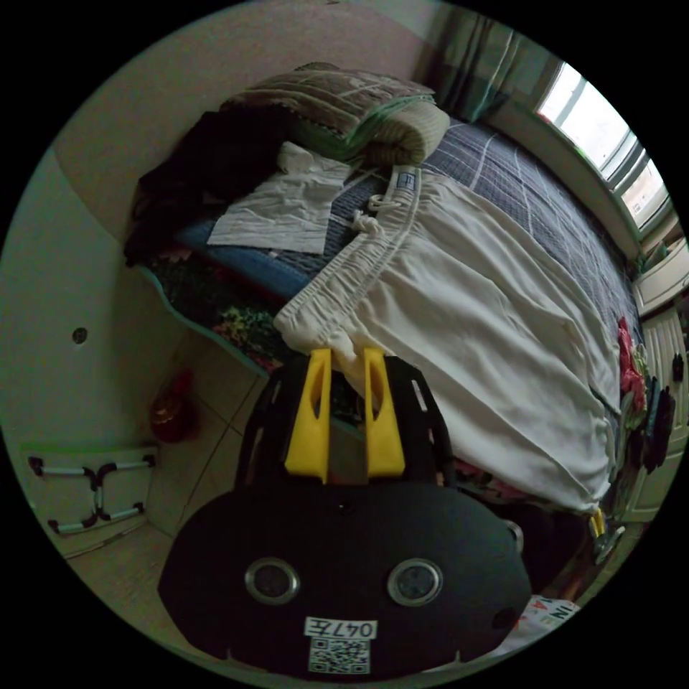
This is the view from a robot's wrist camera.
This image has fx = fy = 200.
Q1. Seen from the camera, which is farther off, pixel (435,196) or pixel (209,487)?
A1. Pixel (209,487)

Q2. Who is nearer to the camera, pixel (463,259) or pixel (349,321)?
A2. Pixel (349,321)

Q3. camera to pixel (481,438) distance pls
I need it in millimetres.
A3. 184mm

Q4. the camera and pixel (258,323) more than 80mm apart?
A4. Yes

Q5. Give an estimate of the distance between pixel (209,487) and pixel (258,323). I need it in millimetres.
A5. 856mm

